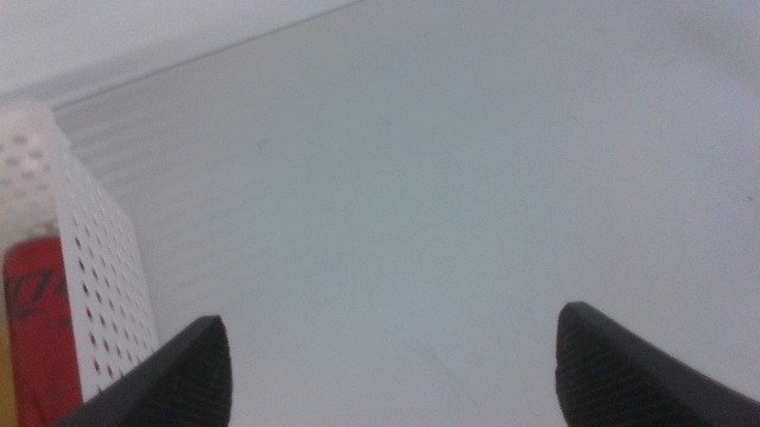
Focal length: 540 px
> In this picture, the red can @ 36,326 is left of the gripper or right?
left
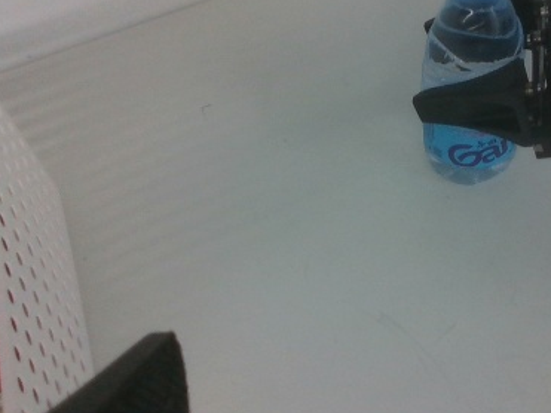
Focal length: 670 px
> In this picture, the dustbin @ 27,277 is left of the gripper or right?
left
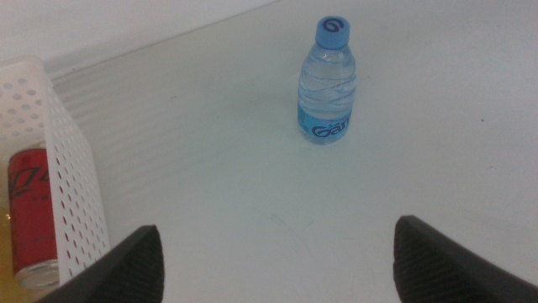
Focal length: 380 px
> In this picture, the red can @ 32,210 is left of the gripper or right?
left
